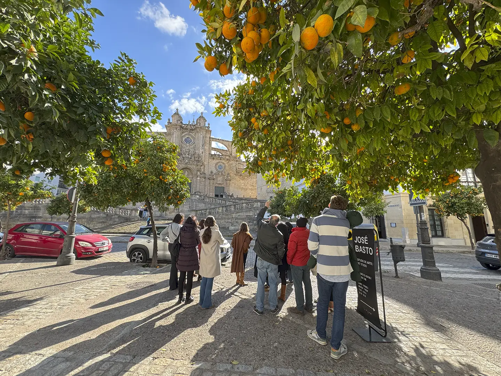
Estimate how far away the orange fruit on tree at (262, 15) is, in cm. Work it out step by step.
Opposite edges: (261, 6), (261, 24)
Actual size ≈ 12.9 cm
Size in the image = 24 - 6 = 18 px
Focal length ≈ 210 px
Depth = focal length * actual size / size in the image = 210 * 12.9 / 18 = 150.5 cm
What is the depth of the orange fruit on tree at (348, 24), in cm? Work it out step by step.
Opposite edges: (351, 11), (353, 30)
Actual size ≈ 11.2 cm
Size in the image = sqrt((353 - 351)^2 + (30 - 11)^2) = 19 px
Depth = focal length * actual size / size in the image = 210 * 11.2 / 19 = 123.8 cm
